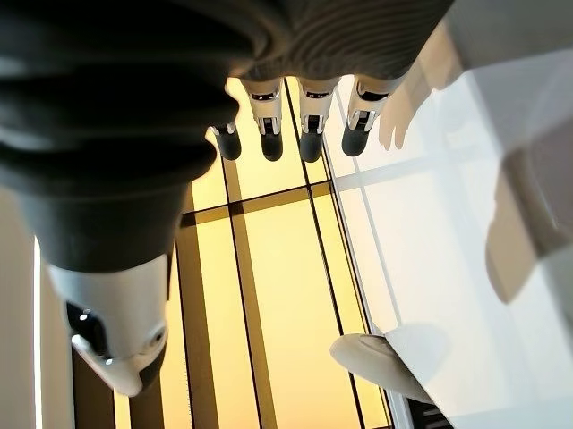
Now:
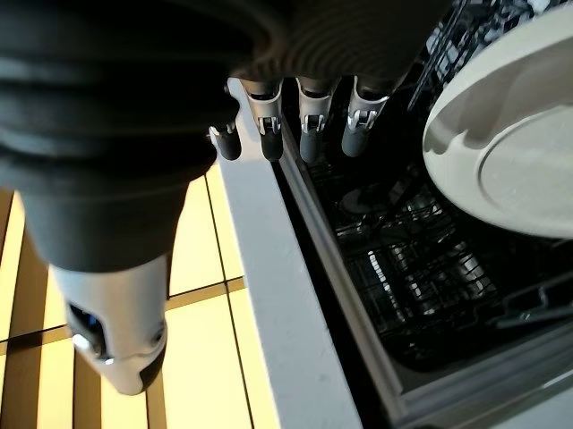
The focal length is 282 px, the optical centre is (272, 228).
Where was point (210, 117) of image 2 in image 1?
on the gripper
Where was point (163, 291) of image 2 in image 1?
on the gripper
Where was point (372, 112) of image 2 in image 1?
on the gripper
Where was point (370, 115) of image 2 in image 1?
on the gripper
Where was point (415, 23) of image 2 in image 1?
on the gripper
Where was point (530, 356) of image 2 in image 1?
out of view
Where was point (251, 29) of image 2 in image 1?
on the gripper
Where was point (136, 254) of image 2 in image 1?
on the gripper
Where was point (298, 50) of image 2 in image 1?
on the gripper
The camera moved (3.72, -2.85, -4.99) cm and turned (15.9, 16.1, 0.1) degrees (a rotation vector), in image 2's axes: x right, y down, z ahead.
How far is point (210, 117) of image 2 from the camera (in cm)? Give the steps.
Same point in image 1: it moves with the camera, so can't triangulate
Depth by eye ~ 6.1 cm
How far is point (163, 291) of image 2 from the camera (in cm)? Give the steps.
Same point in image 1: it moves with the camera, so can't triangulate
Depth by eye ~ 7.9 cm
